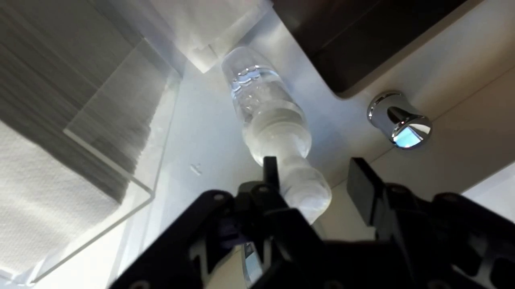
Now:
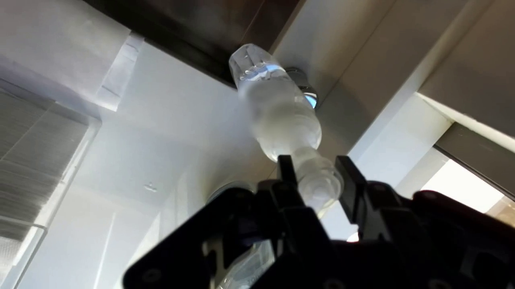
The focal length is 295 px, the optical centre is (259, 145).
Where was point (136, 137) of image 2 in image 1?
[209, 109]
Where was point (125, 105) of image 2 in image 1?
[216, 70]
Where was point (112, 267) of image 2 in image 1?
[110, 244]
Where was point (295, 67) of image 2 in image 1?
[400, 92]
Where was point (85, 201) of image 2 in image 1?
hidden
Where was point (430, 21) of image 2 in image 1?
out of view
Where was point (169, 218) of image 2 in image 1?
hidden
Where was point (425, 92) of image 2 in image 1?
out of view
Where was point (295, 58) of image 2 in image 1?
[402, 85]
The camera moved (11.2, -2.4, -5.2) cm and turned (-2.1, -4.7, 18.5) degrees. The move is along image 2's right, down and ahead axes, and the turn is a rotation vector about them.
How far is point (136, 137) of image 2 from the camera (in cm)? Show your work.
Same point in image 1: (209, 109)
Lens distortion: small
With the camera's turn undone = (209, 109) rotated by (2.1, 4.7, -18.5) degrees = (223, 112)
Parallax in x = 223 - 136 = 87 px
Pixels from centre = 223 - 259 = -36 px
Depth = (focal length · move right - pixels from centre · move ahead) / parallax = (295 · 11.2 - (-36) · (-5.2)) / 87 = (3304 - 187.2) / 87 = 3116.8 / 87 = 35.8 cm
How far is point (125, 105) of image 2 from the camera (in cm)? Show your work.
Same point in image 1: (216, 70)
Lens distortion: small
With the camera's turn undone = (216, 70) rotated by (2.1, 4.7, -18.5) degrees = (217, 73)
Parallax in x = 217 - 125 = 92 px
Pixels from centre = 217 - 259 = -42 px
Depth = (focal length · move right - pixels from centre · move ahead) / parallax = (295 · 11.2 - (-42) · (-5.2)) / 92 = (3304 - 218.4) / 92 = 3085.6 / 92 = 33.5 cm
